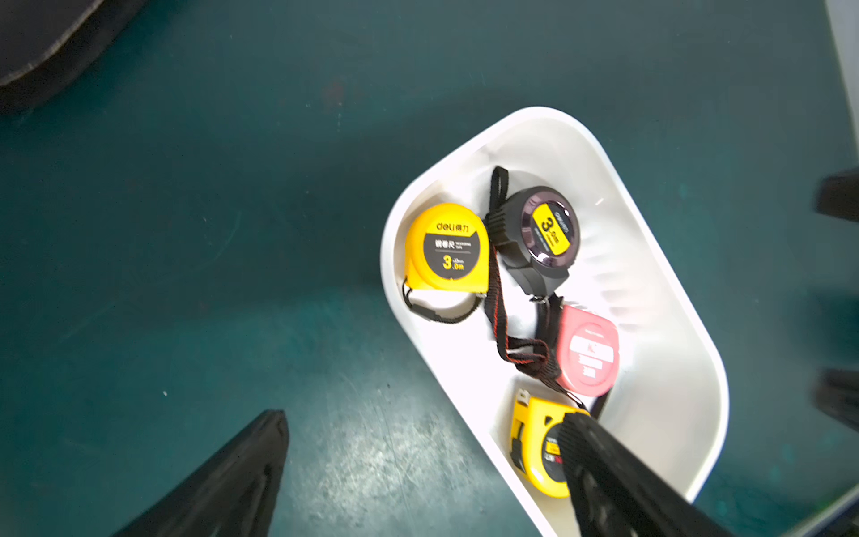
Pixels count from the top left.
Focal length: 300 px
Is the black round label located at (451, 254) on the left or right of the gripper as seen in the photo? right
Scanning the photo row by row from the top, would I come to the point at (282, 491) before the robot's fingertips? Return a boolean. False
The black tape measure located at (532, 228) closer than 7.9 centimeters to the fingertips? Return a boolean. False
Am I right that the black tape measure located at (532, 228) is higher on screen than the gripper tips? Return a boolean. True
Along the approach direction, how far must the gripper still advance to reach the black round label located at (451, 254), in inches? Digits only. 4.2
